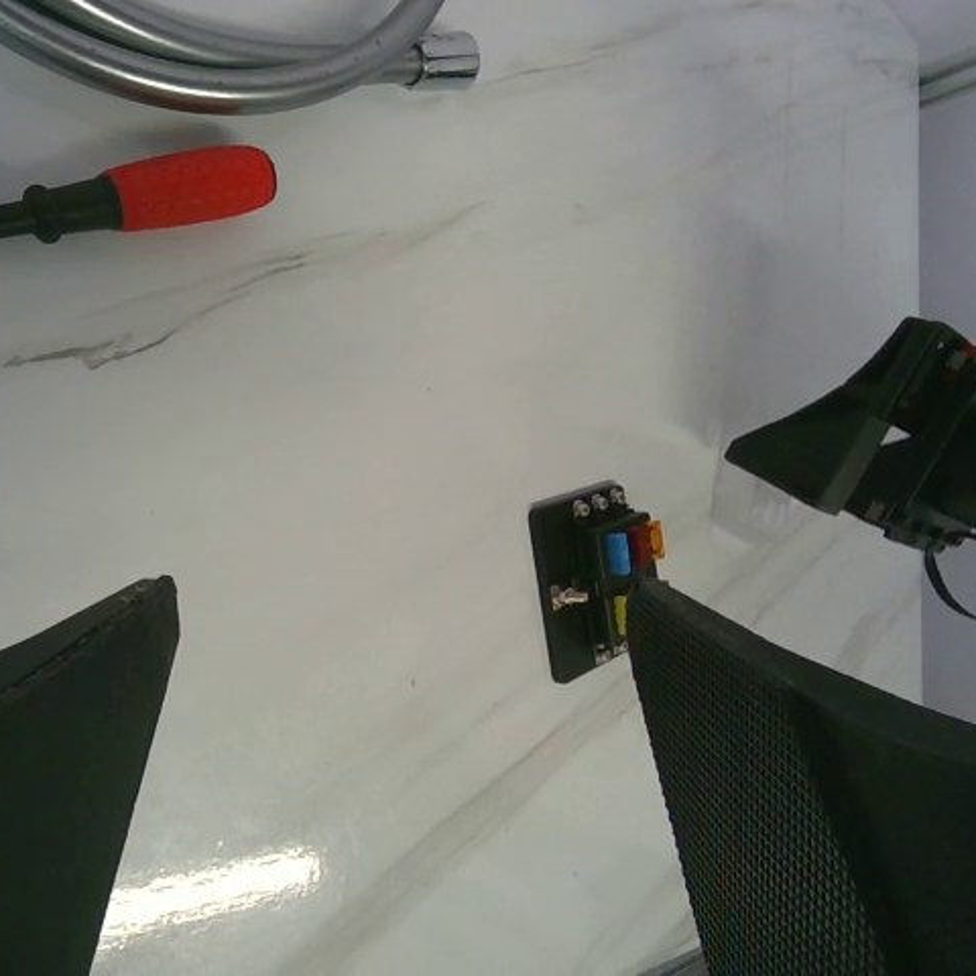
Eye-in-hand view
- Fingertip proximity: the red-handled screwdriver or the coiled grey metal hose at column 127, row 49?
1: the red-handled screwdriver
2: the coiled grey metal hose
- 1
